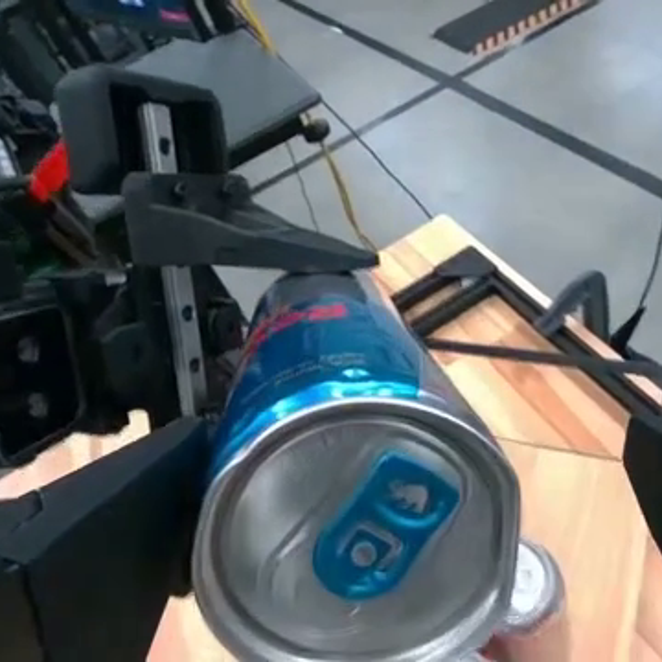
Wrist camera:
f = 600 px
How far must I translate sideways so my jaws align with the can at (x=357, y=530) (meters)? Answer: 0.012m to the left
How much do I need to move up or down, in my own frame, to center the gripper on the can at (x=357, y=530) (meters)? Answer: 0.002m down
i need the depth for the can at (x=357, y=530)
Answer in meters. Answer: approximately 0.088m
